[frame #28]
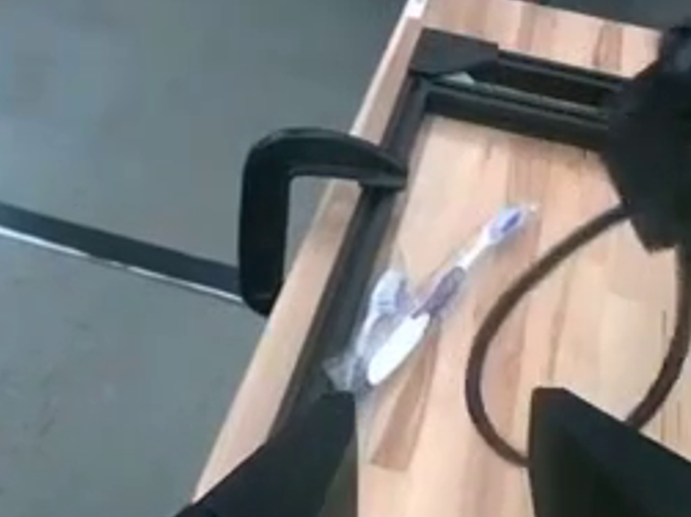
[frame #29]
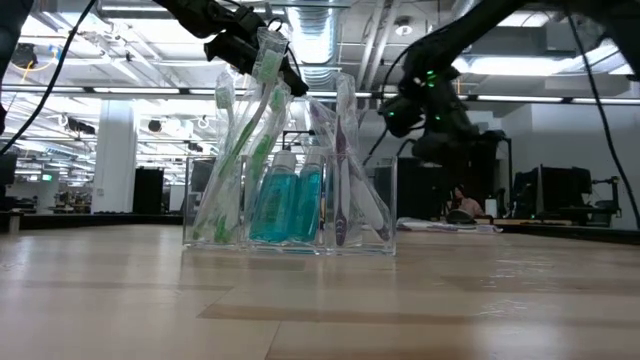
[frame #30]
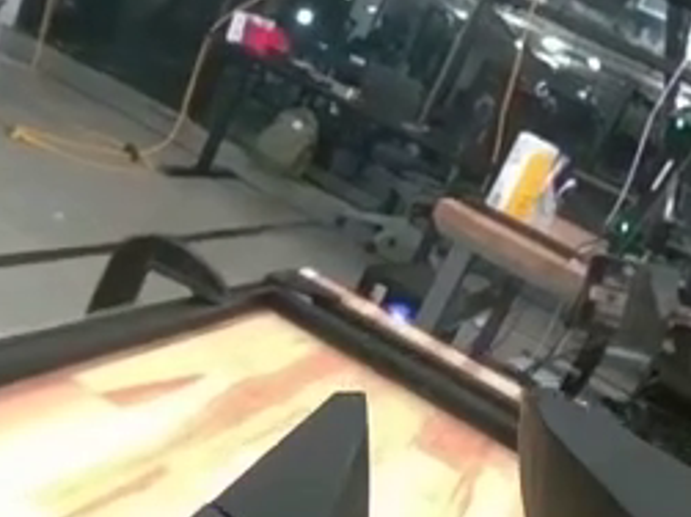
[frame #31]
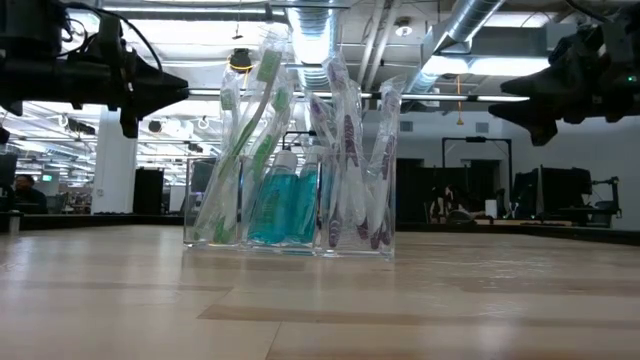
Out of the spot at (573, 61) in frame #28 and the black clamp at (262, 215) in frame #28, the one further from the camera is the spot at (573, 61) in frame #28.
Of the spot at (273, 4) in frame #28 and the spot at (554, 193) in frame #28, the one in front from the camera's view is the spot at (554, 193) in frame #28.
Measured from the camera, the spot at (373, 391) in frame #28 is 47.2cm away.
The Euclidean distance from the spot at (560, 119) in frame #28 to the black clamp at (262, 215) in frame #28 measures 22.5cm.
